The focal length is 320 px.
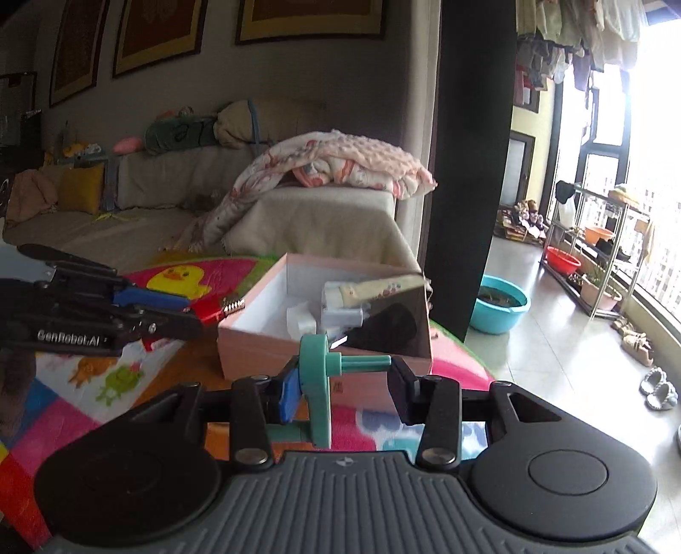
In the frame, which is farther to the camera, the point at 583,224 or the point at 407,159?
the point at 583,224

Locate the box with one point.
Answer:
[266,360]

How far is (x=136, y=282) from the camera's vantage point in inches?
18.30

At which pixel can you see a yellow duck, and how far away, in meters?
[179, 279], 0.490 meters

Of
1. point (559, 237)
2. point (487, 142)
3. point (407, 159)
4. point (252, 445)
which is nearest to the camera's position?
point (252, 445)

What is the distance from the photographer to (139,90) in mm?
1240

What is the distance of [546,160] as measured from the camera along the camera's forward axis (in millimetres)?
2891

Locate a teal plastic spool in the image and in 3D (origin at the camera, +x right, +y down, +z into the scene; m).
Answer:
(317,384), at (-0.010, 0.037, 0.117)

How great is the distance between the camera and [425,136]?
31.27 inches

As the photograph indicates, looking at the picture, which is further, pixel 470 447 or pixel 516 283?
pixel 516 283

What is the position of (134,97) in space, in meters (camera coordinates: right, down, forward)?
(-1.186, -1.076, 1.257)

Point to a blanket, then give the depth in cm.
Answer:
(332, 166), 57.1 cm

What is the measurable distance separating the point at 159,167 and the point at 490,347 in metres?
1.710

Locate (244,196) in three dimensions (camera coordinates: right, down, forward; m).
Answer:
(-0.208, -0.189, 0.615)

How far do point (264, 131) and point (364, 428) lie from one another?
1.138 m

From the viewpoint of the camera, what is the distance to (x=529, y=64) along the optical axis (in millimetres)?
1576

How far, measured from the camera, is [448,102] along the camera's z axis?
0.793m

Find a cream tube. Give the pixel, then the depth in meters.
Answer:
(375, 290), 0.375 meters

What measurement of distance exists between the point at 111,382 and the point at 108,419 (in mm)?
54

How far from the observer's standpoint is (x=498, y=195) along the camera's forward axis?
3.259 feet

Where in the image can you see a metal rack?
(596, 252)

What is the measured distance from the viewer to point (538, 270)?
2.229m

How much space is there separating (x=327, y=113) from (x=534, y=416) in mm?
1322
